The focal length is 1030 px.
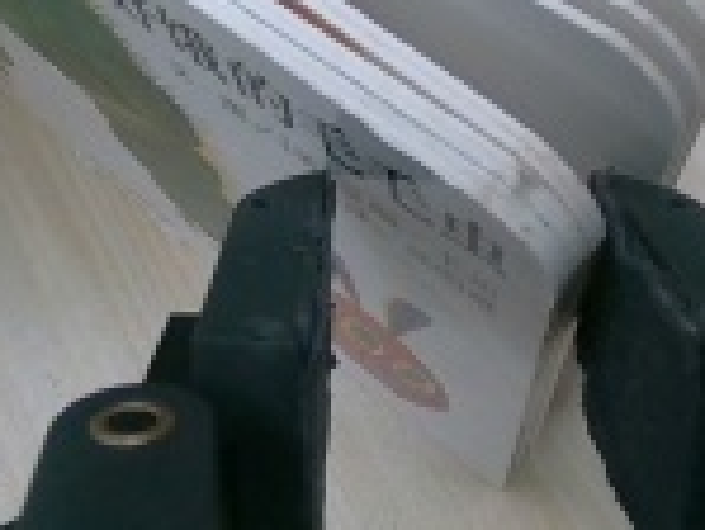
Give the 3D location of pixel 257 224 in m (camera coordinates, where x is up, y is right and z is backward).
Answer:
(0.004, -0.009, -0.095)

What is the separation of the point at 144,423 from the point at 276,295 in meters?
0.015

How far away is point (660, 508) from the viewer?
0.276ft

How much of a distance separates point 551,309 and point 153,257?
0.464 ft

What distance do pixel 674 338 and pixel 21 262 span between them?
0.589ft

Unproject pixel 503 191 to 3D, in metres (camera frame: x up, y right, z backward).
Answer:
(0.007, 0.013, -0.091)

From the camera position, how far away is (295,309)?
0.265 ft

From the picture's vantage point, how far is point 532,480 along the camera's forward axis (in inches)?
7.91

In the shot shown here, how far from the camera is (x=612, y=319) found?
0.093 metres

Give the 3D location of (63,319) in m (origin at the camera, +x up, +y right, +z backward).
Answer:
(-0.011, -0.062, -0.224)

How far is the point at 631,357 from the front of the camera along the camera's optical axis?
8.9 centimetres

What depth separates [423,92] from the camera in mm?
94

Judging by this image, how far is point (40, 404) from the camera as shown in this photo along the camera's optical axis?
0.219 metres

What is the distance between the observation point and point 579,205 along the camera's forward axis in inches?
3.66

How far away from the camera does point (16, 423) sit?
21.9cm
